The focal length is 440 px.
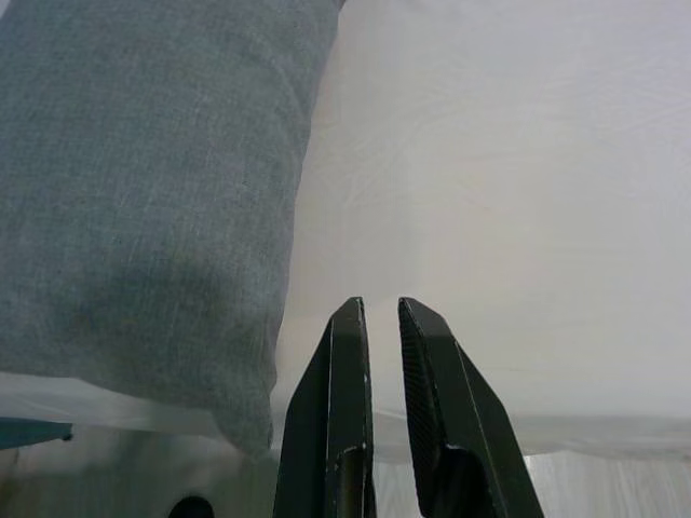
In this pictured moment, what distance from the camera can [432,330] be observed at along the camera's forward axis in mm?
90

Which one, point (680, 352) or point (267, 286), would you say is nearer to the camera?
point (267, 286)

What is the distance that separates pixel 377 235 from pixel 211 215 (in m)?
0.121

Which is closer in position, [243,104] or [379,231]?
[243,104]

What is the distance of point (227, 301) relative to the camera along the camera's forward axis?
18.7cm

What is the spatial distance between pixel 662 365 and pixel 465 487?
0.818 ft

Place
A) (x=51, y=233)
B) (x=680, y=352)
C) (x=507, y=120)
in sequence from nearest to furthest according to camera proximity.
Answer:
(x=51, y=233)
(x=680, y=352)
(x=507, y=120)

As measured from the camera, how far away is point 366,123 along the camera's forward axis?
32.3cm

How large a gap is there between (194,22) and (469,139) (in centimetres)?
19.4

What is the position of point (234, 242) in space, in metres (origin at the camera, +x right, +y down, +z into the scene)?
(-0.051, -0.004, 0.199)

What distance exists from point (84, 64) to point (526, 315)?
0.951ft

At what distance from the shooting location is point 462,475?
0.221ft

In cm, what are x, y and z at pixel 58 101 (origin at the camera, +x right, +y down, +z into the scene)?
(-14.9, -7.7, 22.4)

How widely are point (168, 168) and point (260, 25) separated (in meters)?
0.114

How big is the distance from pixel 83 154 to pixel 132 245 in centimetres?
5.8

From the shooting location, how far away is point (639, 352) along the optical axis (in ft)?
0.837

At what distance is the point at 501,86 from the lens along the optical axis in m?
0.333

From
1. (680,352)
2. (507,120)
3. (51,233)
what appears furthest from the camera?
(507,120)

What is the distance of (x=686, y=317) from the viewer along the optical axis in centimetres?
26.0

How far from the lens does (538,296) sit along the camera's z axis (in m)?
0.269

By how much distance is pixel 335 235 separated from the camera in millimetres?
288

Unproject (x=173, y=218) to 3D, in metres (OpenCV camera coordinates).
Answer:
(-0.076, -0.014, 0.192)

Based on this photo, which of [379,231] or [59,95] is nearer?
[59,95]
